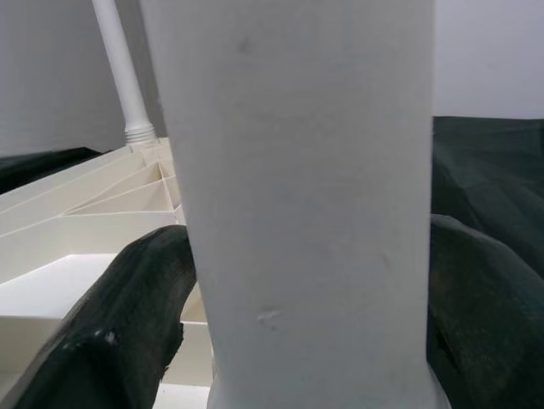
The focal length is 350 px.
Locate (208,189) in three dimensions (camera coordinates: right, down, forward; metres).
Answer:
(-0.011, -0.003, 0.061)

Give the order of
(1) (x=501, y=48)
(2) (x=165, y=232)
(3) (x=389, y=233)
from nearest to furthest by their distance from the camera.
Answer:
(3) (x=389, y=233)
(2) (x=165, y=232)
(1) (x=501, y=48)

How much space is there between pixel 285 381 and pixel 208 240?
0.03m

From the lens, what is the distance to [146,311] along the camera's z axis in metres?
0.06

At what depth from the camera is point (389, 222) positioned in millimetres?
58

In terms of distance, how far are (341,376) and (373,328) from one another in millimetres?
11

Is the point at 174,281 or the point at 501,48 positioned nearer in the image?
the point at 174,281

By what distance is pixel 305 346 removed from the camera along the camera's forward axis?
2.42 inches

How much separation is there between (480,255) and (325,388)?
39 mm

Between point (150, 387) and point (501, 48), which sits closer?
point (150, 387)

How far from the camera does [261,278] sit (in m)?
0.06

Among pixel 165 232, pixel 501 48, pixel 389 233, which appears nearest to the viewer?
pixel 389 233

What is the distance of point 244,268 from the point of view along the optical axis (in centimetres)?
6.2

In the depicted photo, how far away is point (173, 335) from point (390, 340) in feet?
0.14

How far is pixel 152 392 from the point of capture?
64 mm

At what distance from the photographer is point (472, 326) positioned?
0.07 metres

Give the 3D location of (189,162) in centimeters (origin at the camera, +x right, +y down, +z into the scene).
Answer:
(-1.5, -0.8, 6.2)

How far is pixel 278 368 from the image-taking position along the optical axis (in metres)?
0.07

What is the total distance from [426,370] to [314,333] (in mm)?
30

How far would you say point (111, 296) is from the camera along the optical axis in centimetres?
6.0

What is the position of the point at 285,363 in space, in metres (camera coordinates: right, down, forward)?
(0.002, 0.029, 0.064)

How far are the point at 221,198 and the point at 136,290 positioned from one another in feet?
0.08
